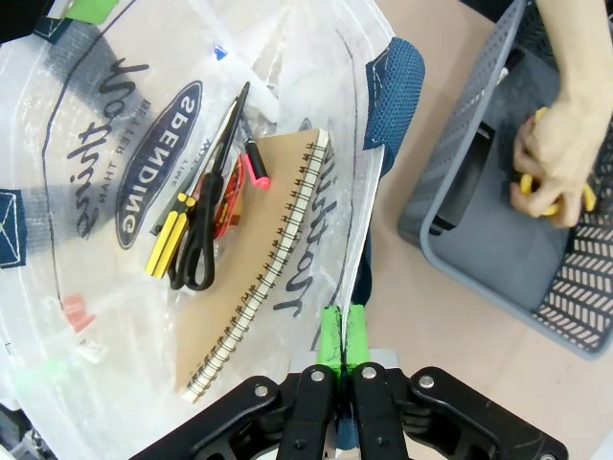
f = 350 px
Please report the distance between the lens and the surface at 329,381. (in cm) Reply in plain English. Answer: The surface at 329,381 has a depth from the camera of 9.7 centimeters.
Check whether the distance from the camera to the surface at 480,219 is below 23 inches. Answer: Yes
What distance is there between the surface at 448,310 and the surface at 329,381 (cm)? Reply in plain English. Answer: The actual distance between the surface at 448,310 and the surface at 329,381 is close to 32.0 centimeters.
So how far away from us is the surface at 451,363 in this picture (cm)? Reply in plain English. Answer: The surface at 451,363 sits 37.6 centimeters from the camera.
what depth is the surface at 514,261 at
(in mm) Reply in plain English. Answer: Seen from the camera, the surface at 514,261 lies at a depth of 359 millimeters.
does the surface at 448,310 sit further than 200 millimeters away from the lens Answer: Yes
